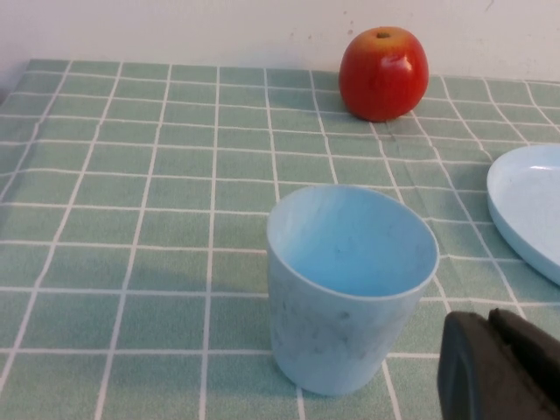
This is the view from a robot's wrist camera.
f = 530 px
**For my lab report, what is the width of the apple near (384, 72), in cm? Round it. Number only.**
8

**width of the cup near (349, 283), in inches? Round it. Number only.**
3

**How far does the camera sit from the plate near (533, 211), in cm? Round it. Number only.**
40

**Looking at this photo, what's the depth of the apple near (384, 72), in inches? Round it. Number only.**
18

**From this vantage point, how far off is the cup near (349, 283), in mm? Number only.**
285

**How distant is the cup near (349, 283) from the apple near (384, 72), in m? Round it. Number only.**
0.24

